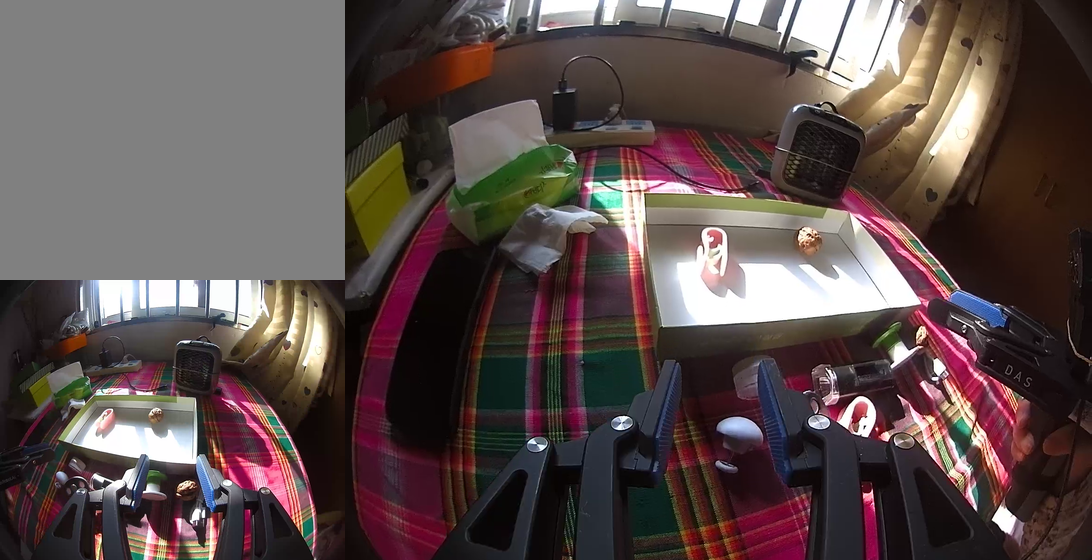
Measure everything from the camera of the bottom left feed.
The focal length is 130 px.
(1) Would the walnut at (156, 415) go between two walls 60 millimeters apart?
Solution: Yes
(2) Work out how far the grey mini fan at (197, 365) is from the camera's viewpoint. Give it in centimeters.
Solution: 27.9 centimeters
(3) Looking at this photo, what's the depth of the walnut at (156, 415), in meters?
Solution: 0.240 meters
